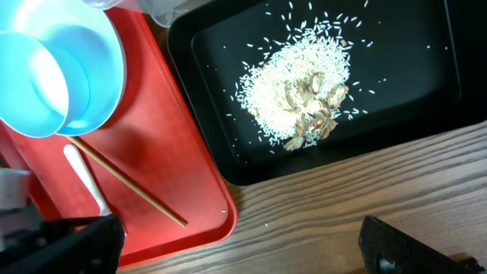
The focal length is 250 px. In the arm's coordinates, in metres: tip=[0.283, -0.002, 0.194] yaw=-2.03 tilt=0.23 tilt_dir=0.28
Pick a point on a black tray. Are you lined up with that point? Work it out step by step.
Black tray: at (411, 46)
Where the gripper would land: (269, 122)
Offset right in the image ~ 0.138 m
Offset up in the image ~ 0.084 m
Image right, in the arm's axes = (cos(yaw), sin(yaw)) = (cos(-2.03), sin(-2.03)) = (-0.443, -0.896)
Image up, in the arm's axes = (-sin(yaw), cos(yaw)) = (0.896, -0.443)
Move = offset right * image right + offset up * image up = 0.138 * (-0.443, -0.896) + 0.084 * (0.896, -0.443) = (0.014, -0.161) m
Goal = tip + move = (0.283, -0.002) + (0.014, -0.161) = (0.297, -0.163) m
Length of the move = sqrt(0.014**2 + (-0.161)**2) = 0.162 m
Lined up (within 0.02 m)? 0.162 >= 0.02, so no
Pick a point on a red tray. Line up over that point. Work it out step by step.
Red tray: at (168, 175)
Where the gripper would land: (269, 122)
Offset right in the image ~ -0.132 m
Offset up in the image ~ -0.078 m
Image right, in the arm's axes = (cos(yaw), sin(yaw)) = (cos(-2.03), sin(-2.03)) = (-0.443, -0.896)
Image up, in the arm's axes = (-sin(yaw), cos(yaw)) = (0.896, -0.443)
Move = offset right * image right + offset up * image up = -0.132 * (-0.443, -0.896) + (-0.078) * (0.896, -0.443) = (-0.011, 0.153) m
Goal = tip + move = (0.283, -0.002) + (-0.011, 0.153) = (0.272, 0.151) m
Length of the move = sqrt((-0.011)**2 + 0.153**2) = 0.153 m
Lined up to begin with (within 0.02 m)? 0.153 >= 0.02, so no
